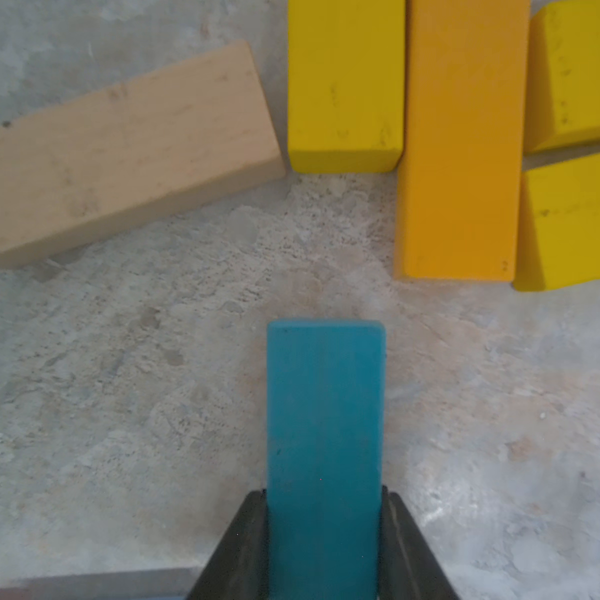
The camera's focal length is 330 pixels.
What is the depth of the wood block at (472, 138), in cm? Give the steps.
Real span ≈ 2.7 cm
Edges: (407, 135), (521, 141)
Span in pixels = √((521 − 407)² + (141 − 135)²) = 114 px
Distance from the camera = focal length × real span ÷ span in pixels = 330 × 2.7 ÷ 114 = 7.8 cm
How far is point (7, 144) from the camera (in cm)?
8.1
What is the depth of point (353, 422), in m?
0.081
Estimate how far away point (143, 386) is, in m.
0.095
